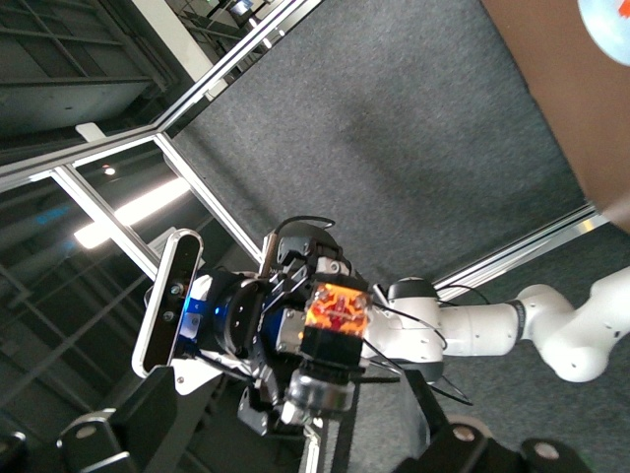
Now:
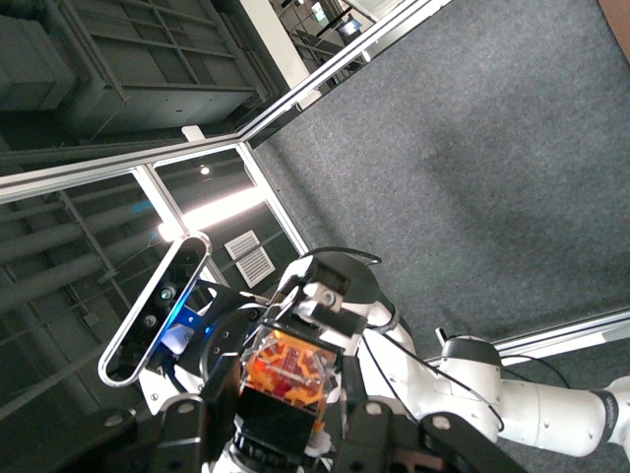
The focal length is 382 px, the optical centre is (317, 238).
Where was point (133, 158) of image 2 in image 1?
[49, 160]
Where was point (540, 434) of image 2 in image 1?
[474, 344]
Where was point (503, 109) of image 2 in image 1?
[405, 78]
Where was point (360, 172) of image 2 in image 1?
[284, 151]
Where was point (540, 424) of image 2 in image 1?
[473, 336]
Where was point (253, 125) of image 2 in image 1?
[169, 114]
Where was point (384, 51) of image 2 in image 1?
[290, 31]
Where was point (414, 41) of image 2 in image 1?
[318, 19]
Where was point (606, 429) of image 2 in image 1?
[519, 328]
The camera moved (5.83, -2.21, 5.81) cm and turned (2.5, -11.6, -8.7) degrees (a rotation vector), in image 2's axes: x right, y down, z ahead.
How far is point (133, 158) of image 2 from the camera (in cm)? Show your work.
In image 1: (49, 160)
Lens distortion: small
Without the rotation = (49, 160) rotated by (-2.5, 11.6, 8.7) degrees = (164, 155)
Parallax in x = 164 - 133 = 31 px
Pixels from centre = 164 - 317 = -153 px
Depth = (focal length * move right - pixels from centre * move ahead) / parallax = (382 * 5.83 - (-153) * 5.81) / 31 = (2227.06 - (-888.93)) / 31 = 3115.99 / 31 = 100.5 cm
